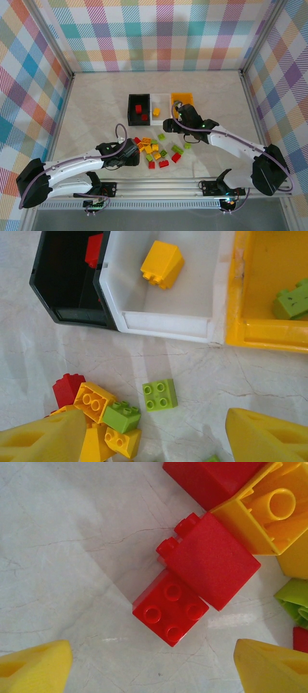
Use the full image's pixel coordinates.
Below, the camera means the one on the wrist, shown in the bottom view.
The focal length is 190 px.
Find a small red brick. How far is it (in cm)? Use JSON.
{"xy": [171, 613], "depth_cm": 10.2}
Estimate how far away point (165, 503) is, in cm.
11.5
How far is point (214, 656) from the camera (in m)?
0.13
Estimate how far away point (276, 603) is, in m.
0.13
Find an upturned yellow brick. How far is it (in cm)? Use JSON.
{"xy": [262, 510], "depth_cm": 8.1}
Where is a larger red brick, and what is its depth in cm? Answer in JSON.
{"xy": [212, 560], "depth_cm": 9.0}
